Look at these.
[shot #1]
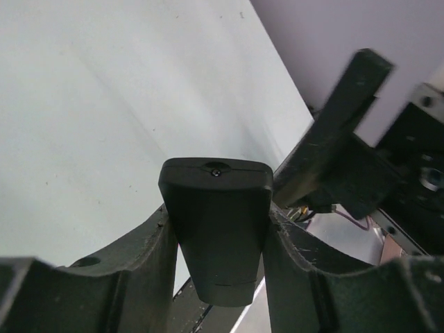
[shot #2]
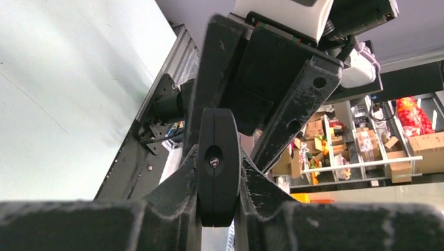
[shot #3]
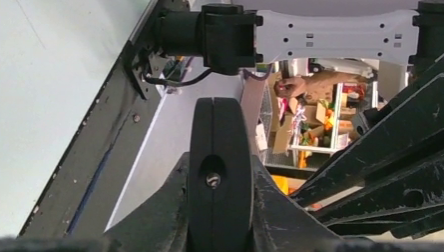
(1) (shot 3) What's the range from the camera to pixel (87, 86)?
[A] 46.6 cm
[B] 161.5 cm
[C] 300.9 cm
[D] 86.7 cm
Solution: A
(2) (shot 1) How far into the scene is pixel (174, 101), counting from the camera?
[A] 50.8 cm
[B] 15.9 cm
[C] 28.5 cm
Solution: A
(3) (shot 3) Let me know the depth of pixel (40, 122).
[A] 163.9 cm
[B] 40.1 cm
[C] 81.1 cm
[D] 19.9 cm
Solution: B
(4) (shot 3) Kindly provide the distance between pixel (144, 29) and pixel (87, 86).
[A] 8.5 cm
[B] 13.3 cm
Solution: B
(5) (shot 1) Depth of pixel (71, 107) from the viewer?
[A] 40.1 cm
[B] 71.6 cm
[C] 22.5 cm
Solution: A
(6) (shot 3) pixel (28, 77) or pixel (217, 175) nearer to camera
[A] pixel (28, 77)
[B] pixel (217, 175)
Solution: B
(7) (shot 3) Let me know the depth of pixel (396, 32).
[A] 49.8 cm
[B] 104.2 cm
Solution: A
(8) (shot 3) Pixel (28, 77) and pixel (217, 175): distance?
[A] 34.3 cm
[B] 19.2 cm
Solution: A
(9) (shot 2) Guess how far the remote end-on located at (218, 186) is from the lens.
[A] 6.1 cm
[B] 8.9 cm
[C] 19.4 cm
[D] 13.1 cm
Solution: B
